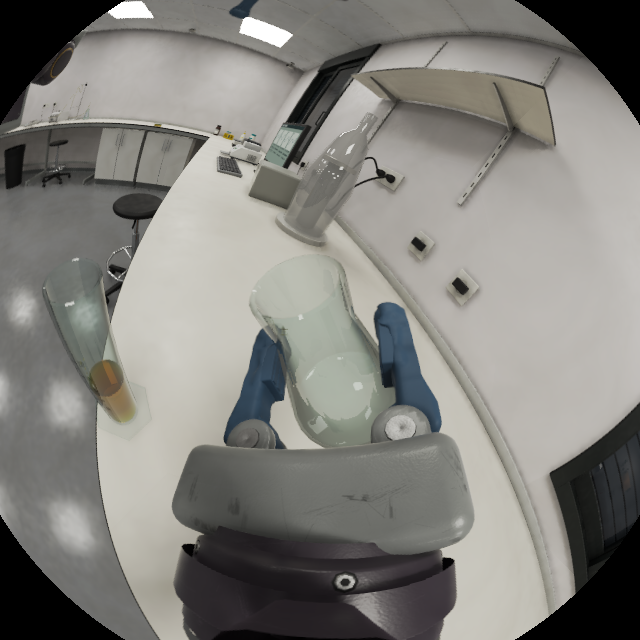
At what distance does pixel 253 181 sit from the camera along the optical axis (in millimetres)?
749

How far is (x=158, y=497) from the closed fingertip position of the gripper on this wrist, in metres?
0.221

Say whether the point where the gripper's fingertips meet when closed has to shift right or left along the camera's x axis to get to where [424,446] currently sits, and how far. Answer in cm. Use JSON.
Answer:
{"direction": "right", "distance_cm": 1.6}

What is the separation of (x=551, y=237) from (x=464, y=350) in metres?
0.440

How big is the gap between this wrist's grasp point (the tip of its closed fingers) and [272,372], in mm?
41

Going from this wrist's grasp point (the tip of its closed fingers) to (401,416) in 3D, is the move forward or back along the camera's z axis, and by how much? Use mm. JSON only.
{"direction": "back", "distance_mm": 62}

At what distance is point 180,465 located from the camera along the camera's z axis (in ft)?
0.523

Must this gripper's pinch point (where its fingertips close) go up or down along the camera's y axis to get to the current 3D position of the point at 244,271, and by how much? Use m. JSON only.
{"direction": "up", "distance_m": 0.103}

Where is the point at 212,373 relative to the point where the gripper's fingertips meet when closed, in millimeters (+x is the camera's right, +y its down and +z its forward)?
(-138, 60, 129)

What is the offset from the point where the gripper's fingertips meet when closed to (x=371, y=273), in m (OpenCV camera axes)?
(0.182, -0.176, 0.673)

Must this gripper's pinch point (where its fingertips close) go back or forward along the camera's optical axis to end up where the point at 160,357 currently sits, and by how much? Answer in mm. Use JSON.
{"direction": "forward", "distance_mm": 101}

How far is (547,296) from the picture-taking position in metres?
0.379

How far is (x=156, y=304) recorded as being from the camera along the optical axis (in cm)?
26.7

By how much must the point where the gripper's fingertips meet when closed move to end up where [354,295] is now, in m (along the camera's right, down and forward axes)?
(0.086, -0.072, 0.472)

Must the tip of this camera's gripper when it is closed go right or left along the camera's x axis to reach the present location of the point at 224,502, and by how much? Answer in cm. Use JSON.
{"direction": "left", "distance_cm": 2.7}

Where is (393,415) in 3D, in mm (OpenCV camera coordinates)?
(22, 29, 62)

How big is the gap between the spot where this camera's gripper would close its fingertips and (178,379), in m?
0.206

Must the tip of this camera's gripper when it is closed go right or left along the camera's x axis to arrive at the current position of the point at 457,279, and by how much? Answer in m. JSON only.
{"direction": "right", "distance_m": 0.406}

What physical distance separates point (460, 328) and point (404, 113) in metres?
1.063

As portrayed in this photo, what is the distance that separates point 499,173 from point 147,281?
965 millimetres
